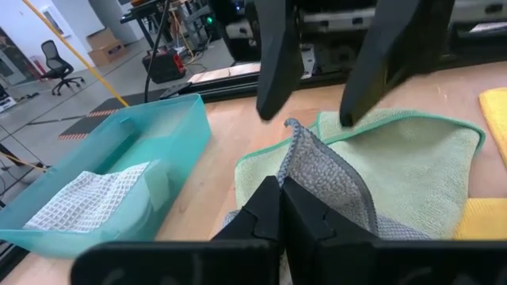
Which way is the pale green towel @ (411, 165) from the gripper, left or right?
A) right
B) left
A) right
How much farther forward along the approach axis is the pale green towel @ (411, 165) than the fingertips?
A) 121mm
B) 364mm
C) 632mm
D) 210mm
A) 121mm
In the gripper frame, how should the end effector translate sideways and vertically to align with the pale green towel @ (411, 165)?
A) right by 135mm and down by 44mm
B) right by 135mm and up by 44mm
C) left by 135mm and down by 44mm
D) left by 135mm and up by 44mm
A) right by 135mm and down by 44mm
